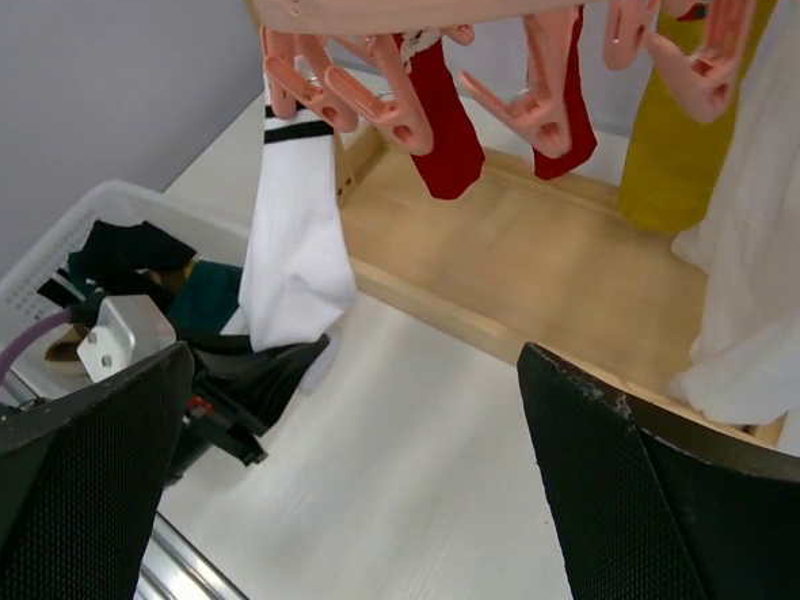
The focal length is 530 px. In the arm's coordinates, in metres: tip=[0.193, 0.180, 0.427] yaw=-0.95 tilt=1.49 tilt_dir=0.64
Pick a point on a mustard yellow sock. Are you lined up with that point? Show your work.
Mustard yellow sock: at (675, 152)
Spot straight below the gripper: (456, 559)
Error right in the picture ≈ 0.235 m
Error up in the picture ≈ 0.293 m
Picture right, in the arm's axes = (cos(yaw), sin(yaw)) = (cos(-0.95), sin(-0.95)) = (0.582, -0.813)
Picture up, in the arm's axes = (-sin(yaw), cos(yaw)) = (0.813, 0.582)
Move = error right × picture right + error up × picture up = 0.235 × (0.582, -0.813) + 0.293 × (0.813, 0.582) = (0.375, -0.021) m
New position = tip + move = (0.193, 0.180) + (0.375, -0.021) = (0.568, 0.159) m
Distance to move = √(0.375² + (-0.021)²) = 0.376 m
Lined up (within 0.02 m)? 0.376 ≥ 0.02, so no
